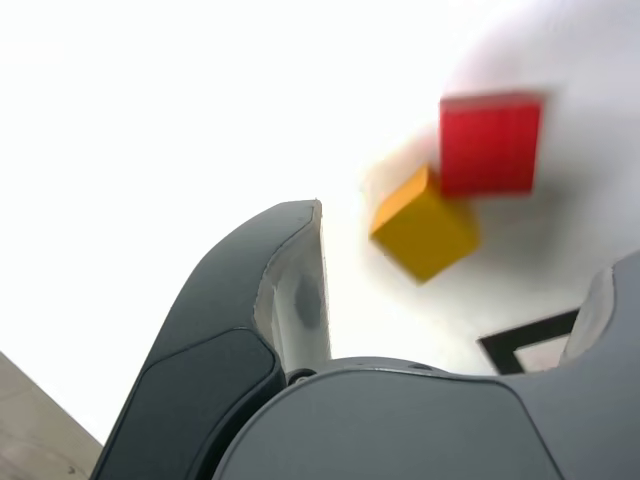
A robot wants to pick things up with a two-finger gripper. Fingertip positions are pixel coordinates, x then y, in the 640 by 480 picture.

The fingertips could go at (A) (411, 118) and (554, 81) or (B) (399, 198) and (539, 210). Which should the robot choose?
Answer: A

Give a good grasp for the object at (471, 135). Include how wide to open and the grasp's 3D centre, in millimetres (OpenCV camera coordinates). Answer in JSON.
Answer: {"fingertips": [[433, 68], [521, 199]], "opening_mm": 81, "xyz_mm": [81, -51, 193]}

